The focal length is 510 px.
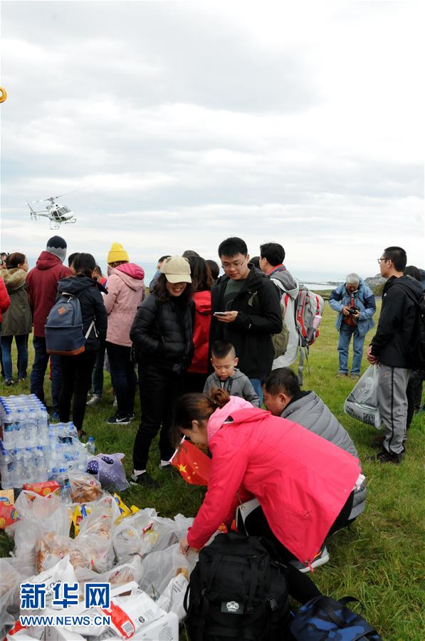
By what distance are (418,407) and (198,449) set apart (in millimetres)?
4161

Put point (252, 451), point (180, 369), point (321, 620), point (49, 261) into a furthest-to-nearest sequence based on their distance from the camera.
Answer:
point (49, 261) → point (180, 369) → point (252, 451) → point (321, 620)

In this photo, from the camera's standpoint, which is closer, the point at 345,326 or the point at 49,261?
the point at 49,261

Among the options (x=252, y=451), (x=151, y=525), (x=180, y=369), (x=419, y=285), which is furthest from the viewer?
(x=419, y=285)

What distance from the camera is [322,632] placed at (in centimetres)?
234

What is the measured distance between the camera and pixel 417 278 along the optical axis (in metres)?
6.56

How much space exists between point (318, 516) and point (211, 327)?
220 cm

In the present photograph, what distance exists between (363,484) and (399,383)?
1.66 m

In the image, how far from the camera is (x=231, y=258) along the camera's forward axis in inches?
169

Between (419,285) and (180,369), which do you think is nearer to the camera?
(180,369)

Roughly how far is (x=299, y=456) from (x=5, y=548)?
79.0 inches

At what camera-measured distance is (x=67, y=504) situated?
362 centimetres

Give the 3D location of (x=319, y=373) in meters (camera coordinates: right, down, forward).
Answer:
(1.88, 0.93, 8.98)

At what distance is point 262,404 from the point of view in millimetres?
6434

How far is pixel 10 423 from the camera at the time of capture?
13.3ft

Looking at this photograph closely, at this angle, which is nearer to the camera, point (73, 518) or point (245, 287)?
point (73, 518)

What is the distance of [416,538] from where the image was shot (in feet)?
12.3

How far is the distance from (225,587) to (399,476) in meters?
2.85

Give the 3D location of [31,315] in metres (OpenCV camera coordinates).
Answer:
(-2.74, -0.08, 7.71)

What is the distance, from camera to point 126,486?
4.29m

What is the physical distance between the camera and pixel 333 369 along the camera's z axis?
944cm

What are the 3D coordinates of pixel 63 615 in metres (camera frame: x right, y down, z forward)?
(-0.71, 1.40, 2.41)

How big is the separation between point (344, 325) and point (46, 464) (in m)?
6.07
